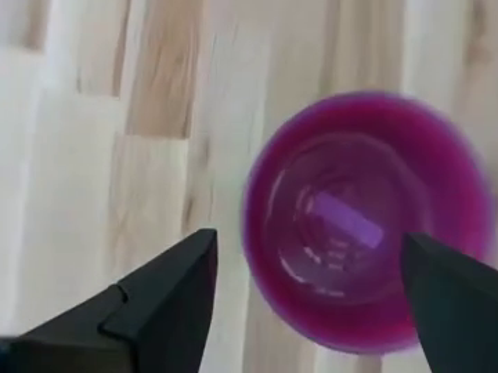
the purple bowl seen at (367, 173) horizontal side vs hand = Right
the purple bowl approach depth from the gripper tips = 131mm
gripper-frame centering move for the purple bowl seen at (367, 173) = 38mm to the right, 26mm down
